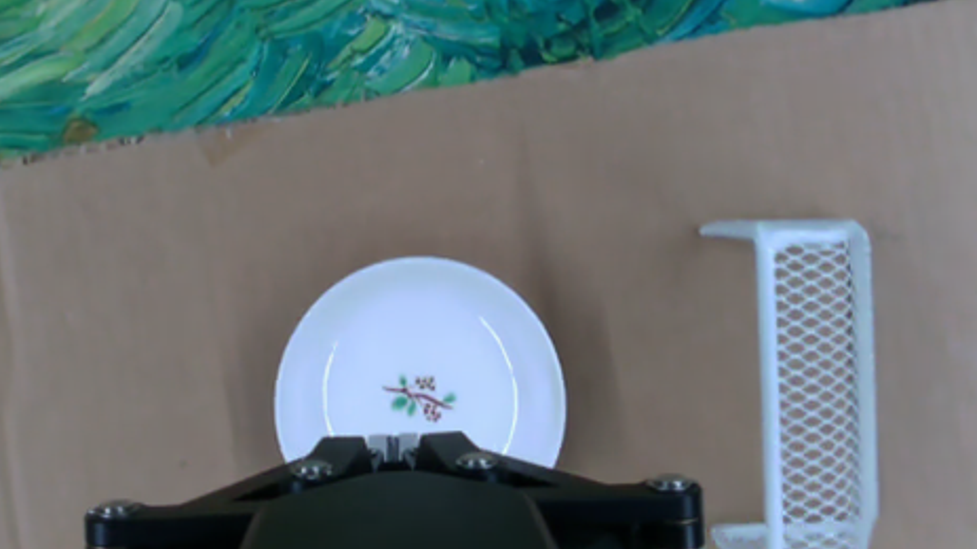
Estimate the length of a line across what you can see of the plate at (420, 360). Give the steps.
Actual size ≈ 9.8 cm
Edges: (284, 356), (558, 362)
Size in pixels = √((558 − 284)² + (362 − 356)²) = 274 px
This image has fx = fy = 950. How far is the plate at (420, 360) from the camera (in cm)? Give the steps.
Distance from the camera = focal length × actual size / size in pixels = 950 × 9.8 / 274 = 34.0 cm
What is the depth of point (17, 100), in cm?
36.8
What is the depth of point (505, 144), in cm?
35.9
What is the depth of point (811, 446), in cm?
34.7
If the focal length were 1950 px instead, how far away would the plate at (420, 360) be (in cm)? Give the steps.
Distance from the camera = focal length × actual size / size in pixels = 1950 × 9.8 / 274 = 69.7 cm
